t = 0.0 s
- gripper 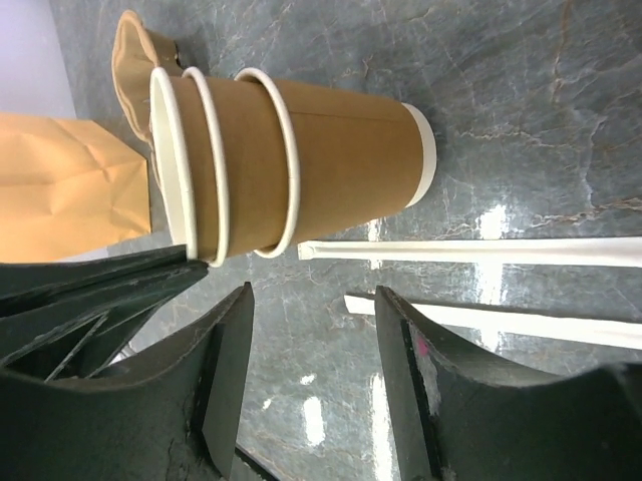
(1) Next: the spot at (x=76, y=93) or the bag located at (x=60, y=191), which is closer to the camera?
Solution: The bag located at (x=60, y=191)
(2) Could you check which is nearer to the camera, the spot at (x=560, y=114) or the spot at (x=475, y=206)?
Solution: The spot at (x=560, y=114)
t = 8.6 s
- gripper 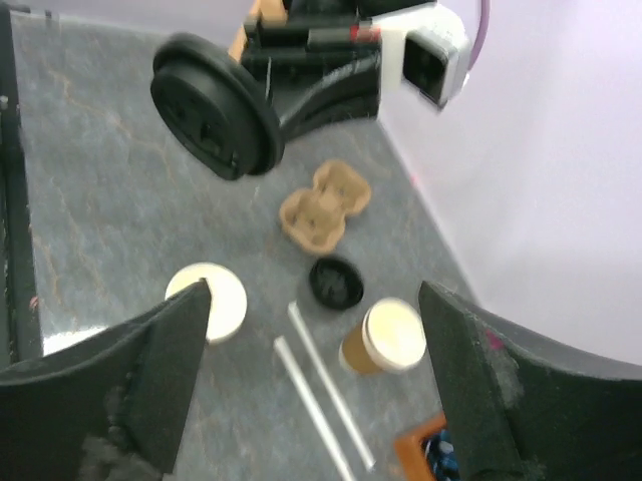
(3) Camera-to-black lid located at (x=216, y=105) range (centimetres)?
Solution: 18.8 cm
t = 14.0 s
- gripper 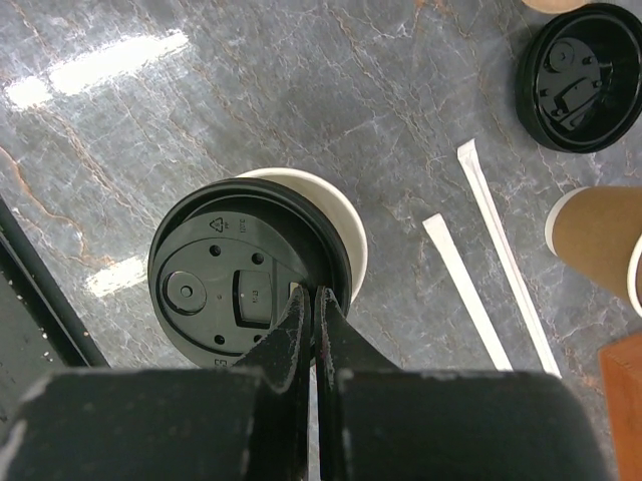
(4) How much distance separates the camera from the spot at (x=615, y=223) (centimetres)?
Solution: 24.0 cm
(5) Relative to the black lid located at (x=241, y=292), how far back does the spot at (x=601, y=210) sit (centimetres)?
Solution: 10.1 cm
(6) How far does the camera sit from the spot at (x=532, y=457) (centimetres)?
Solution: 3.0 cm
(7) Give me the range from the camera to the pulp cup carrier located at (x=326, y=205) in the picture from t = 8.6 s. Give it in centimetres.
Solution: 65.7 cm
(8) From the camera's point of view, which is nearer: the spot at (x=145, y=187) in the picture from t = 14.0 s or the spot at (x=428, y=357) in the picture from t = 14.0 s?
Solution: The spot at (x=145, y=187) in the picture from t = 14.0 s
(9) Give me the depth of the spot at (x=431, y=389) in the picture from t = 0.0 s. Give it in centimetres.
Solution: 7.7 cm
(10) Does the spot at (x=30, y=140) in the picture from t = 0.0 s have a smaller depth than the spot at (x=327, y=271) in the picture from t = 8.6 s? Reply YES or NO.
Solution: YES
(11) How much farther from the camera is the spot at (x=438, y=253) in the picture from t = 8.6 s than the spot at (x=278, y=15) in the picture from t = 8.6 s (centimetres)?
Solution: 51.7 cm
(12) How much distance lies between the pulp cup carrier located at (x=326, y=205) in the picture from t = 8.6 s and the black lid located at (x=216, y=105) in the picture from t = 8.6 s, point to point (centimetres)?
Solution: 47.3 cm
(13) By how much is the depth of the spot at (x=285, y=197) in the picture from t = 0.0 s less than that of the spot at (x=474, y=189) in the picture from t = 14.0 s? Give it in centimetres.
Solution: 13.3 cm
